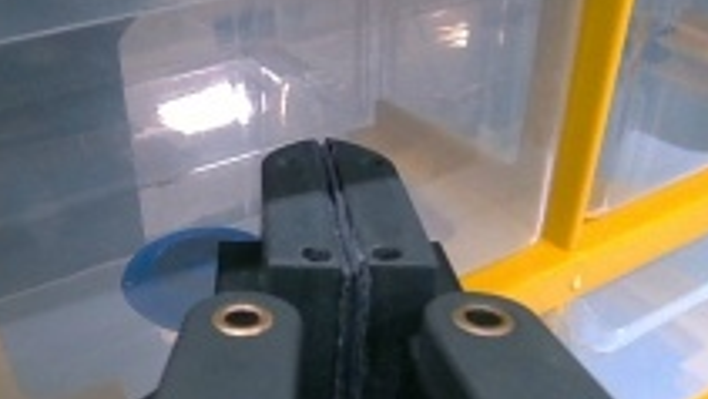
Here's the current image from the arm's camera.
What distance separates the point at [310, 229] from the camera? 9.1 cm
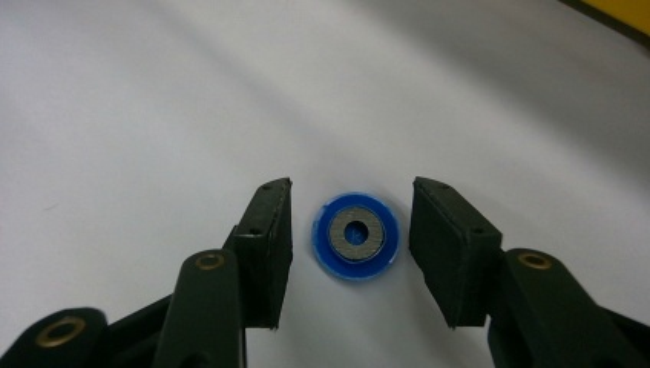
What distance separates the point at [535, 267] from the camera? 6.4 cm
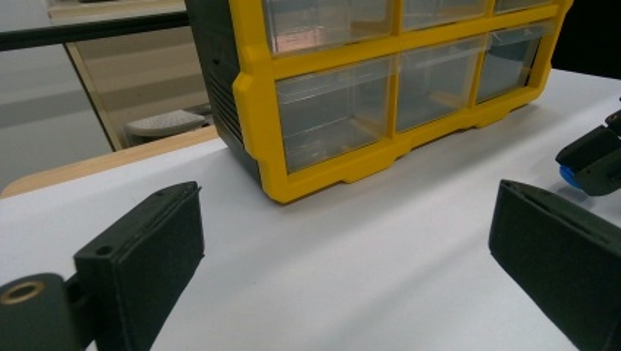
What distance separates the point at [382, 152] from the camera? 30.3 cm
